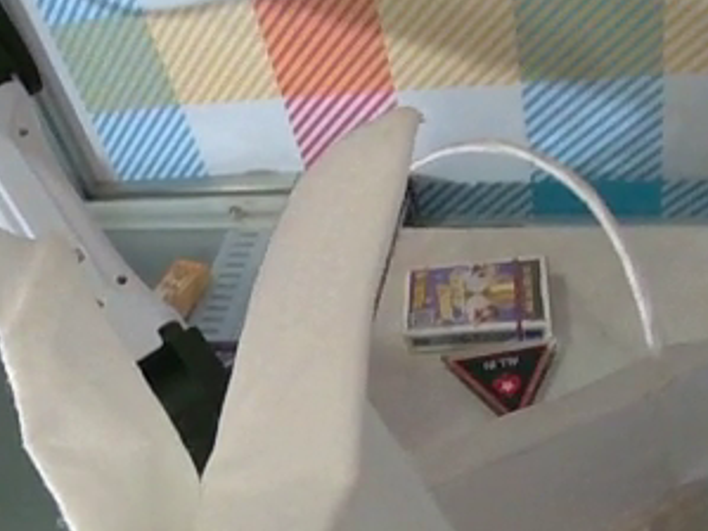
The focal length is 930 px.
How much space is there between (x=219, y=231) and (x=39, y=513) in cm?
26.5

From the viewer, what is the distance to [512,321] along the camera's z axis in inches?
23.20

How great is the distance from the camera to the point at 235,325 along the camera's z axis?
2.142 ft

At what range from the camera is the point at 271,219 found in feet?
2.406

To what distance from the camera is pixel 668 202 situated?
712 millimetres

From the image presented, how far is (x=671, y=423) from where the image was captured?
256 millimetres

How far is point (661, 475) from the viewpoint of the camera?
0.875 feet

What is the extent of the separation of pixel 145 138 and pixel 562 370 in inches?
15.50

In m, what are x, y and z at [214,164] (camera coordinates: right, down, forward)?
(-0.119, -0.085, 0.781)

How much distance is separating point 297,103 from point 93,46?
0.548 ft

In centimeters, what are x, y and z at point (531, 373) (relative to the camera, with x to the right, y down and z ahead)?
(10.1, 6.4, 57.3)

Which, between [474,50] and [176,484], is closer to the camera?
[176,484]

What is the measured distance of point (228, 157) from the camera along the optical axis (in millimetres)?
771

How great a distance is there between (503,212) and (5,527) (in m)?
0.433

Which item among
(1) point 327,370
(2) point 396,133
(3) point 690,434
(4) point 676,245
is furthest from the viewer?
(4) point 676,245

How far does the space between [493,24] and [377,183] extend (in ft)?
1.842

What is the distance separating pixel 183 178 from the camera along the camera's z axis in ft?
2.606

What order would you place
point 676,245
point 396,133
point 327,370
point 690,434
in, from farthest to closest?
point 676,245
point 690,434
point 396,133
point 327,370

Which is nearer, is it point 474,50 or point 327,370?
point 327,370

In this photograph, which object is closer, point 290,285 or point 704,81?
point 290,285

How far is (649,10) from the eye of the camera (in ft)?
1.981

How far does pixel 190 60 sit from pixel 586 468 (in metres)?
0.527

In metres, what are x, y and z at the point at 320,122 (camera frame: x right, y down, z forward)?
(-0.027, -0.110, 0.722)
